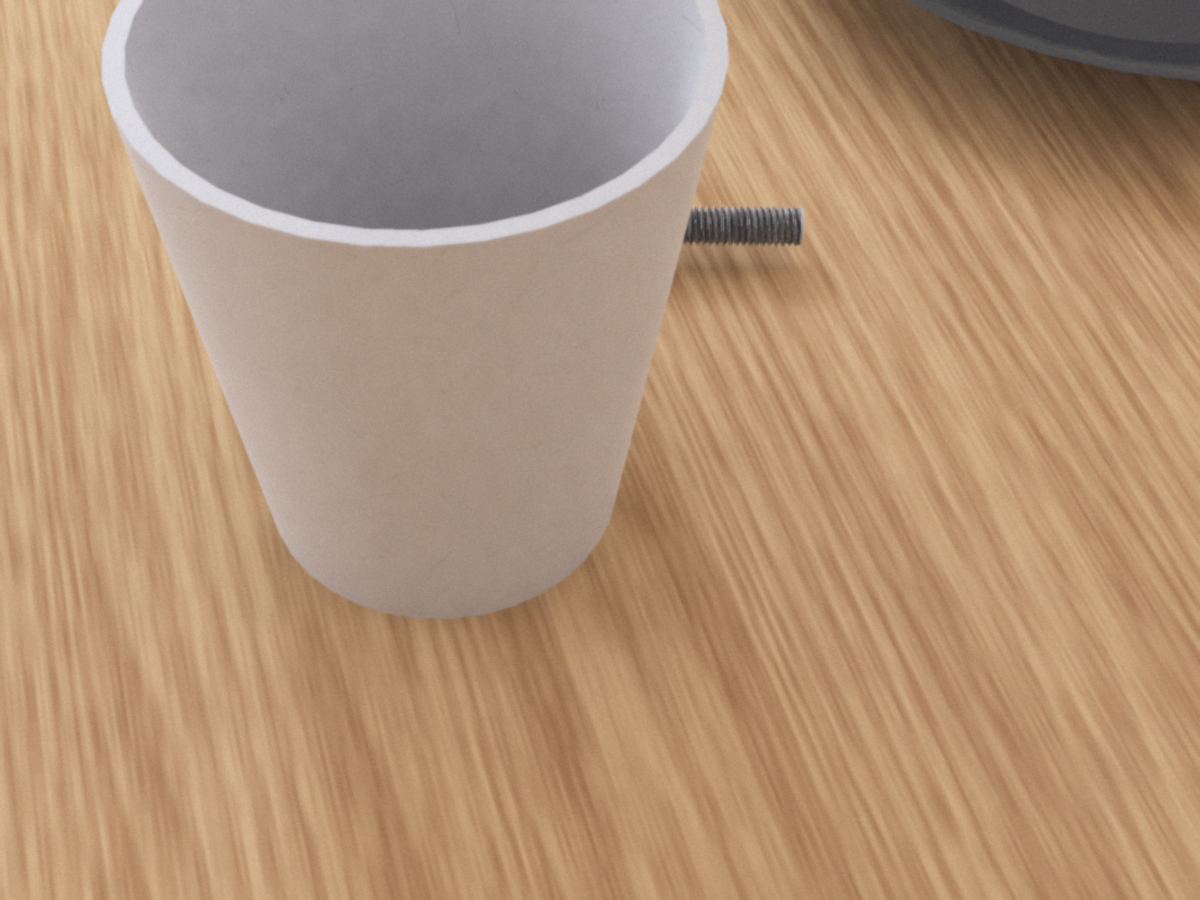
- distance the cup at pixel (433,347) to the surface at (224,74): 69mm
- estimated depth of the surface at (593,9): 291mm
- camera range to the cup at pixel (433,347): 248mm
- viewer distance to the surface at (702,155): 258mm
